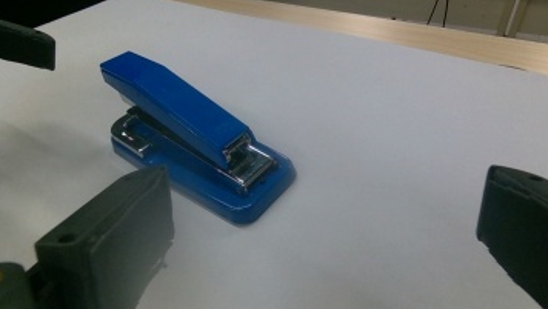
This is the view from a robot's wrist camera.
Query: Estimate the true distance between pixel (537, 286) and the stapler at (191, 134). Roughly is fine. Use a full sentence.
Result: Pixel (537, 286) and the stapler at (191, 134) are 157 mm apart.
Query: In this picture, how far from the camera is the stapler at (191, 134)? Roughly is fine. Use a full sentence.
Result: The depth of the stapler at (191, 134) is 182 mm.
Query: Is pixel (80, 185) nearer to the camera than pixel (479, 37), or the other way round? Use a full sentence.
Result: In the comparison between pixel (479, 37) and pixel (80, 185), the closer to the camera is pixel (80, 185).
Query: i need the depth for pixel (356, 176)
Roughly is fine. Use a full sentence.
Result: The camera is separated from pixel (356, 176) by 192 mm.
